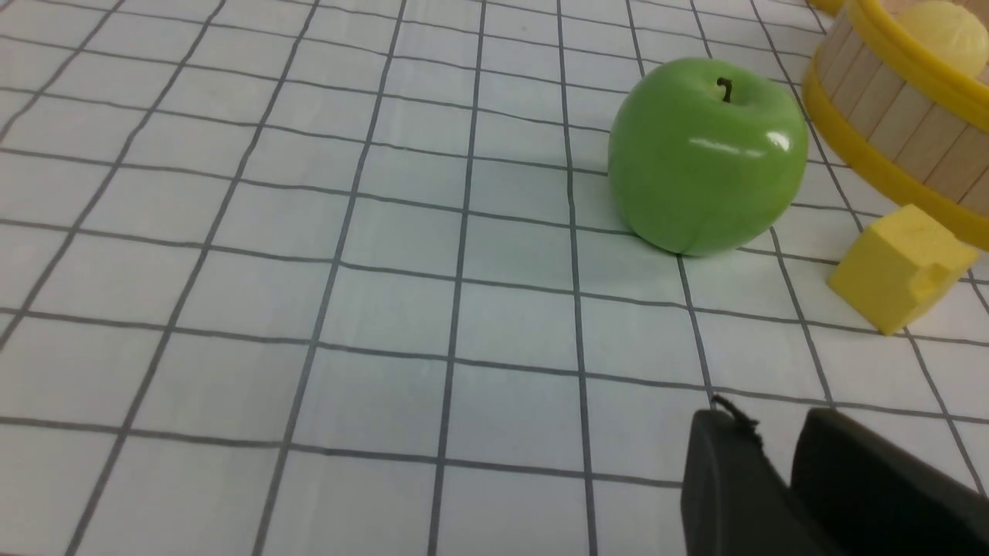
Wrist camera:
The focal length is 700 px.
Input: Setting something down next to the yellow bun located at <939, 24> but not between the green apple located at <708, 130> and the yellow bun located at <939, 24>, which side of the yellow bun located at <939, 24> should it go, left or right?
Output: right
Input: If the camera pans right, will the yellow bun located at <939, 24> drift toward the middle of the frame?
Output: yes
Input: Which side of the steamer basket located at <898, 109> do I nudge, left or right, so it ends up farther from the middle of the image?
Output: left
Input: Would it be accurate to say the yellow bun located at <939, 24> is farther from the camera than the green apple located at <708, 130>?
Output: yes
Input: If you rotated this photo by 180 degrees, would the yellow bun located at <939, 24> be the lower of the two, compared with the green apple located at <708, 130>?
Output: yes
